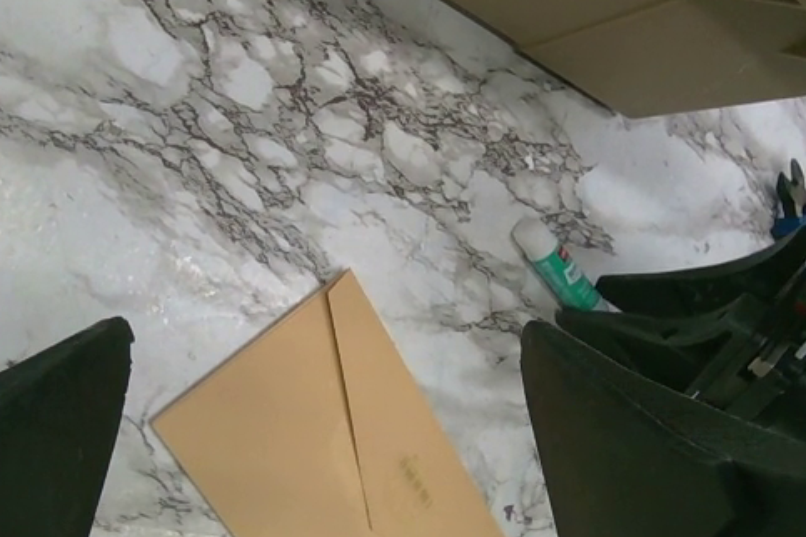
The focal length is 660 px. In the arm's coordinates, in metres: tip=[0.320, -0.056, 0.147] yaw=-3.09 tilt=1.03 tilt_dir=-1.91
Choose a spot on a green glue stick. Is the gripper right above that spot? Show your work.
Green glue stick: at (551, 260)
Spot straight below the gripper: (158, 313)
Gap right in the image: about 0.208 m
Gap up in the image: about 0.023 m
Image right, in the arm's axes = (cos(yaw), sin(yaw)) = (cos(-3.09), sin(-3.09)) = (-0.999, -0.052)
Image up, in the arm's axes = (-sin(yaw), cos(yaw)) = (0.052, -0.999)
Move = gap right * image right + gap up * image up = 0.208 * (-0.999, -0.052) + 0.023 * (0.052, -0.999) = (-0.207, -0.034) m
New position = tip + move = (0.320, -0.056) + (-0.207, -0.034) = (0.113, -0.090) m
Distance to move = sqrt((-0.207)^2 + (-0.034)^2) = 0.210 m
Lined up (within 0.02 m)? 0.210 >= 0.02, so no
